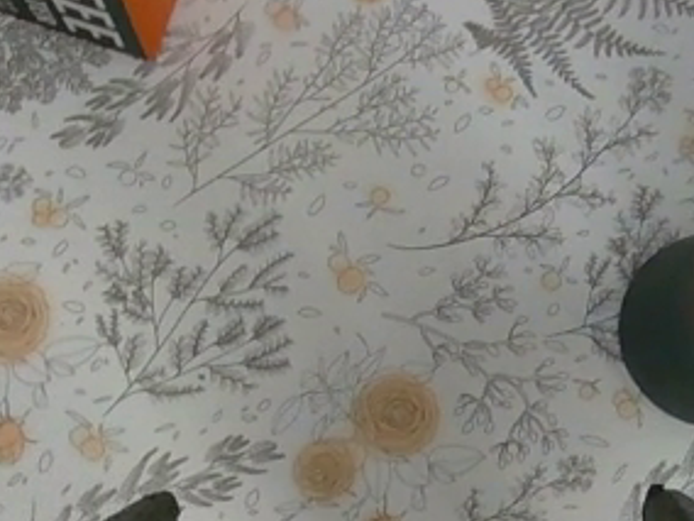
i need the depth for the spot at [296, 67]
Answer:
Its depth is about 473 mm.
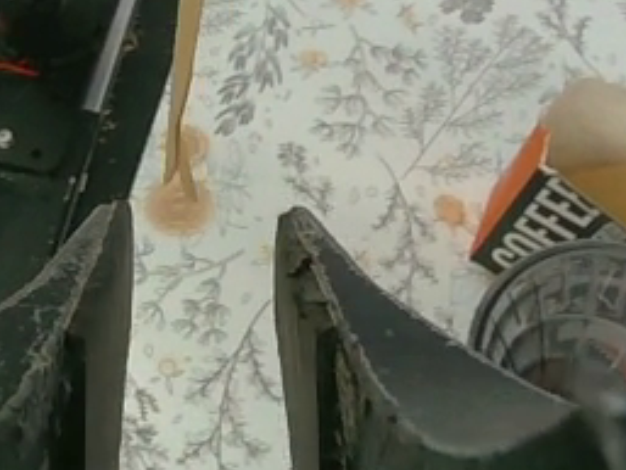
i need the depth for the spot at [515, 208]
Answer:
Its depth is about 504 mm.
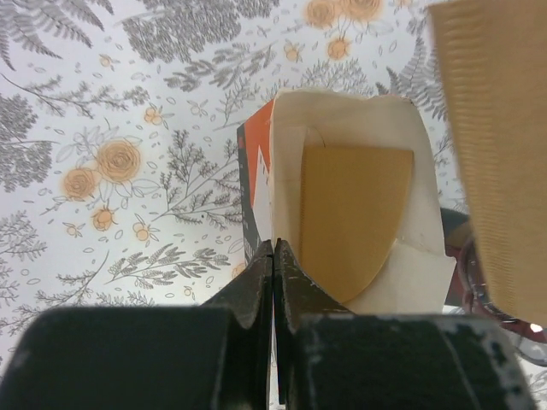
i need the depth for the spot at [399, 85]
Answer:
Its depth is about 327 mm.
